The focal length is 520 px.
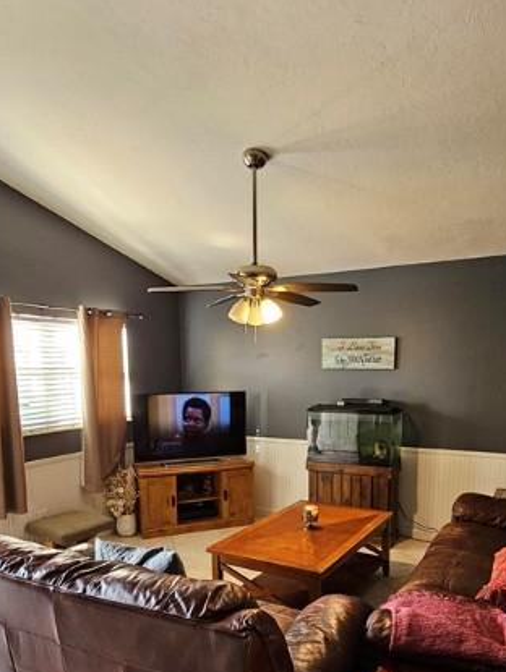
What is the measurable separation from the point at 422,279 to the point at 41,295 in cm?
301

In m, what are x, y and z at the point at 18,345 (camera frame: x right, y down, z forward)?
(-1.74, 0.11, 3.98)

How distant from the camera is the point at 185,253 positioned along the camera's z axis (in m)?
4.74

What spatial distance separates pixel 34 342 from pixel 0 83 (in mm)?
1811

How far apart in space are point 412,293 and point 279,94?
7.61 ft

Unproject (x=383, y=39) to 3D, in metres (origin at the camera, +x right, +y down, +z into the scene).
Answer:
(0.50, -1.08, 2.21)

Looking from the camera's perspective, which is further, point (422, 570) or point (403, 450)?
point (403, 450)

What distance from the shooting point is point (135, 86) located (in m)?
2.71

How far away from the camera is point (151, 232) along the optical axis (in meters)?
4.42

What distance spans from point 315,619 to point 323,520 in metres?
1.58

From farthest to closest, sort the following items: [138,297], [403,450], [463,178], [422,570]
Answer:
[138,297] > [403,450] > [463,178] > [422,570]

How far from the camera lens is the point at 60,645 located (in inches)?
53.7

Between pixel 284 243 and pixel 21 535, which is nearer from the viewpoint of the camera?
pixel 21 535

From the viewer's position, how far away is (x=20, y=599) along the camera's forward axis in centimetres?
142

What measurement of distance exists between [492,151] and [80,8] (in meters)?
1.99

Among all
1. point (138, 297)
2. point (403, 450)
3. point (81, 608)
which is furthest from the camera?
point (138, 297)

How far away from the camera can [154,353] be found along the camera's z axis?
17.1ft

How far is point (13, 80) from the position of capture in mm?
2866

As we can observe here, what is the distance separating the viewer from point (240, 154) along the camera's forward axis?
10.3ft

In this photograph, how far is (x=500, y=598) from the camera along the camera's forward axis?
1848 millimetres

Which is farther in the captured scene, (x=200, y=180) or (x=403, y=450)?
(x=403, y=450)

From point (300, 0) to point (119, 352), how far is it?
125 inches

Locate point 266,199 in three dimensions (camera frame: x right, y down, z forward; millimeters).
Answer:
(98, -846, 3672)
